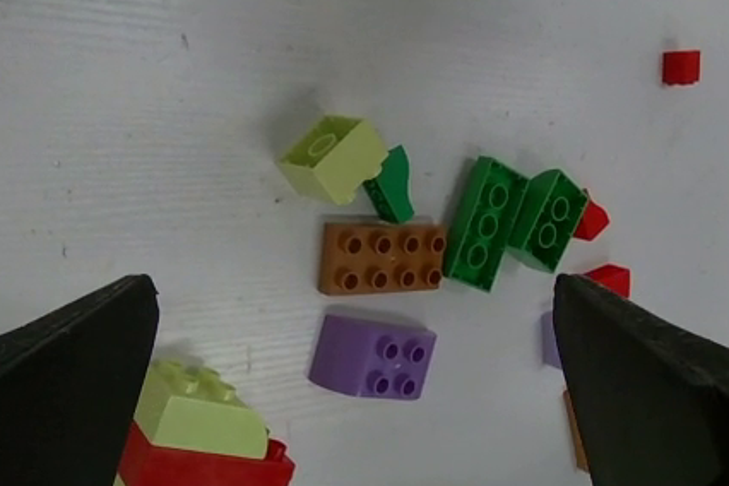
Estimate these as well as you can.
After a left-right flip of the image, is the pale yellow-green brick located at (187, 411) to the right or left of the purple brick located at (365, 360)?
right

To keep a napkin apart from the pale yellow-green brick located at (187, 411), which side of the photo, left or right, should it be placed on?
right

